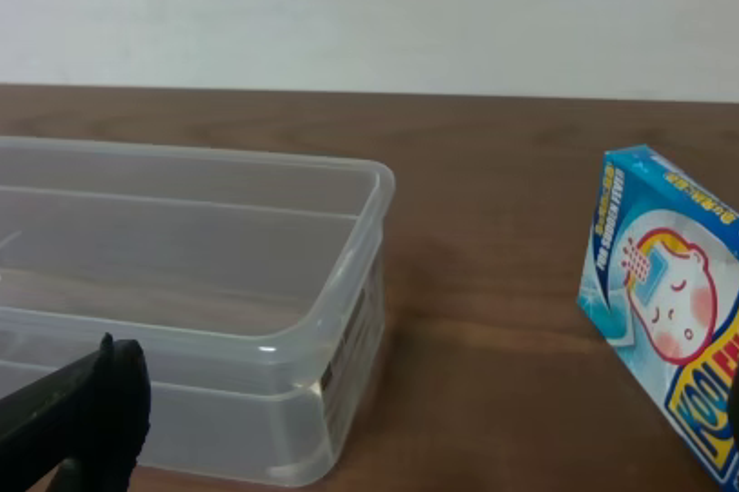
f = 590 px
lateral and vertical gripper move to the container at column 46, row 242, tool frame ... 24.6 centimeters to the left, 11.7 centimeters down
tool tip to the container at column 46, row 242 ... 36.4 centimeters
